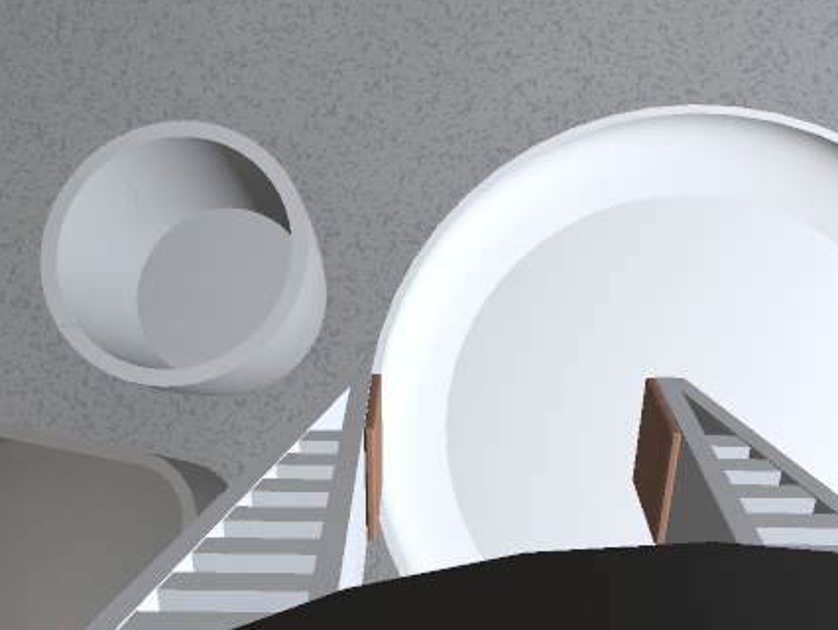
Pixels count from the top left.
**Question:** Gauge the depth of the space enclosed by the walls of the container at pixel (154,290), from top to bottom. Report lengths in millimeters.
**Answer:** 34 millimeters.

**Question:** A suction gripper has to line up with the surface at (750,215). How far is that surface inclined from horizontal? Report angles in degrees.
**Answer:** 0°.

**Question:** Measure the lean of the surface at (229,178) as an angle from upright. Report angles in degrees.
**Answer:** 6°.

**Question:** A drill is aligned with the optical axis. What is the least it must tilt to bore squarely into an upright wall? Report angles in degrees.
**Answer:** 75°.

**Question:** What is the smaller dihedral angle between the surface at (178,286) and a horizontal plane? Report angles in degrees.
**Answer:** 0°.

